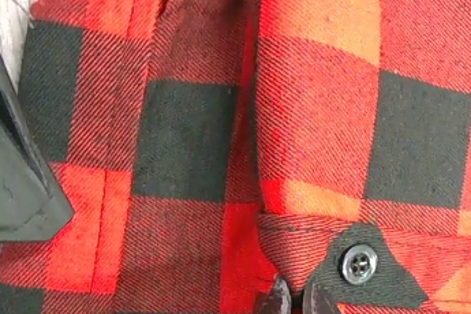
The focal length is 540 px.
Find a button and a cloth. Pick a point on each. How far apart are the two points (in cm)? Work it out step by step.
Button: pixel (359, 260), depth ≈ 15.6 cm
Cloth: pixel (453, 85), depth ≈ 16.8 cm
Gap across the image ≈ 6.2 cm
Depth gap = 16.8 - 15.6 = 1.2 cm
Straight-line distance = sqrt(gap across the image^2 + depth gap^2) = sqrt(6.2^2 + 1.2^2) = 6.3 cm
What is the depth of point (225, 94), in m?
0.178
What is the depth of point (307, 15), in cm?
15.1
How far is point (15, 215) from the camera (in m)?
0.135
